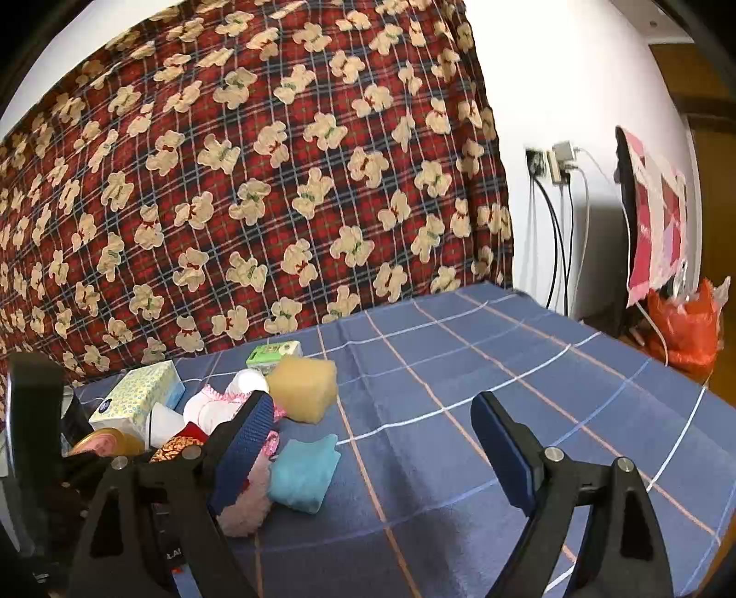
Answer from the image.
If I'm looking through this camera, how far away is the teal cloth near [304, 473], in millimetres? 175 mm
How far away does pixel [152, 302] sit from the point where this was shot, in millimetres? 387 mm
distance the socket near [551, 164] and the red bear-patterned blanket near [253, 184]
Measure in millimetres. 692 mm
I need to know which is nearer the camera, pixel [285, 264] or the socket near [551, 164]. Pixel [285, 264]
